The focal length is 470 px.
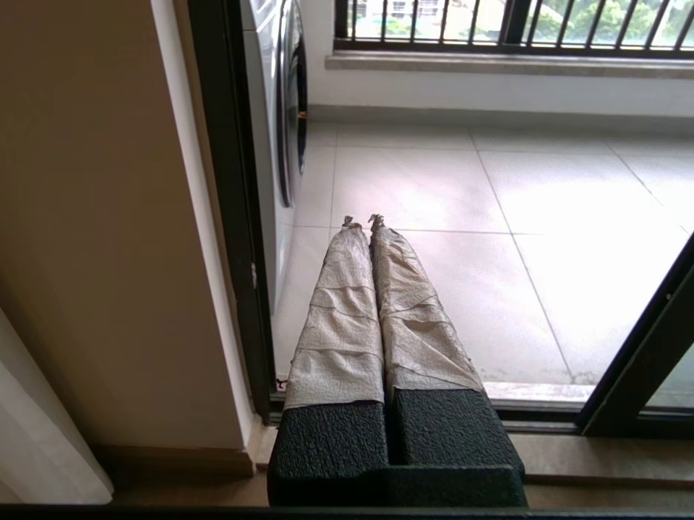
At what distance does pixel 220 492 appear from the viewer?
0.85m

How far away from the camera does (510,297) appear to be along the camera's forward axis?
1.31 metres

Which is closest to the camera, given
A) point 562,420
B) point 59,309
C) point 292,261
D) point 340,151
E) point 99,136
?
point 99,136

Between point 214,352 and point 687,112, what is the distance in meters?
2.34

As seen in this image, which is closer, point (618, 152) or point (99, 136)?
point (99, 136)

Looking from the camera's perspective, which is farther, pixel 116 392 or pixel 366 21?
pixel 366 21

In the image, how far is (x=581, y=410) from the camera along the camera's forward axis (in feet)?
3.22

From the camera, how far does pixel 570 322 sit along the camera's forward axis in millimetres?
1249

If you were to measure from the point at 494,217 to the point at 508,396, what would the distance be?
717 millimetres

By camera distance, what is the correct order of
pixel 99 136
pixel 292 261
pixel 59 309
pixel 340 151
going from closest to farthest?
pixel 99 136, pixel 59 309, pixel 292 261, pixel 340 151

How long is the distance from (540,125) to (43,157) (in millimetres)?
2076

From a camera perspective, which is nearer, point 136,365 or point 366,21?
point 136,365

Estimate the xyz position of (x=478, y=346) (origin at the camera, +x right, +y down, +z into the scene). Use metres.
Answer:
(0.323, 0.216, 1.179)

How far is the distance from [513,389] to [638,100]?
164.1 cm

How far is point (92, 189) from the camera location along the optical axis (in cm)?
46.0

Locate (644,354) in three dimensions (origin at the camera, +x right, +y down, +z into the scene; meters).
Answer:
(0.518, 0.166, 0.835)

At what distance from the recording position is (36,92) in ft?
1.30

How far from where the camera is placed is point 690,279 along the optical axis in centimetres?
73.0

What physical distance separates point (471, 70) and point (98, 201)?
1.81 metres

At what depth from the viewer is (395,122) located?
208.4 centimetres

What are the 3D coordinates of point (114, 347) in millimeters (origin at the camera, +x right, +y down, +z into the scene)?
(-314, 118, 615)

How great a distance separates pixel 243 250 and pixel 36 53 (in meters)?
0.32

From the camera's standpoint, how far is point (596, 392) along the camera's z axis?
949 millimetres
